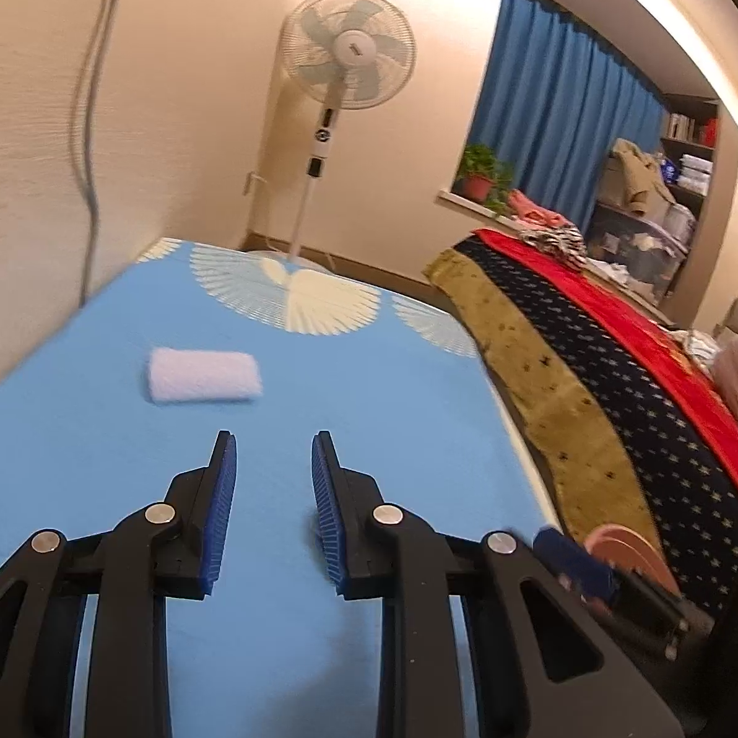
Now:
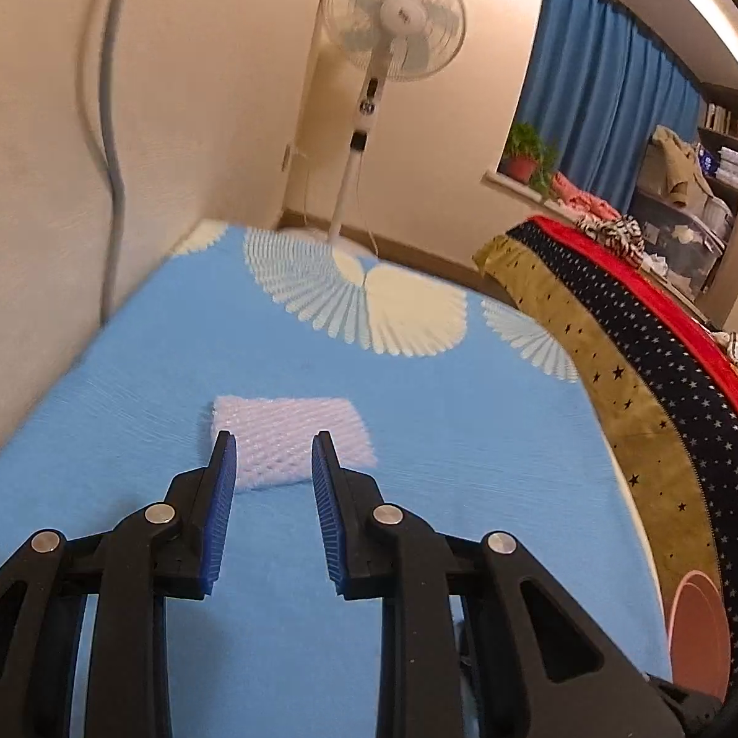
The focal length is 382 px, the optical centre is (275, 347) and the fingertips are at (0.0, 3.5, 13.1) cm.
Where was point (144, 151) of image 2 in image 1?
[116, 182]
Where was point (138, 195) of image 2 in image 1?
[111, 213]
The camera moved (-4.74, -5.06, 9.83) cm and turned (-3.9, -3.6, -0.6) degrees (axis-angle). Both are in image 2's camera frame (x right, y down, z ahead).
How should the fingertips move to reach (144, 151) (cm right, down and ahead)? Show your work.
In image 1: (116, 182)
Lens distortion: too large to triangulate
Depth by eye ≈ 24.2 cm
Right of the camera ≈ -9.6 cm
Down from the camera ≈ -14.3 cm
From the fingertips = (right, down, depth) - fingertips = (-9.6, -14.3, 24.2) - (0.0, 3.5, 13.1) = (-9.6, -17.8, 11.1) cm
If I closed now, would that point be between the fingertips? no
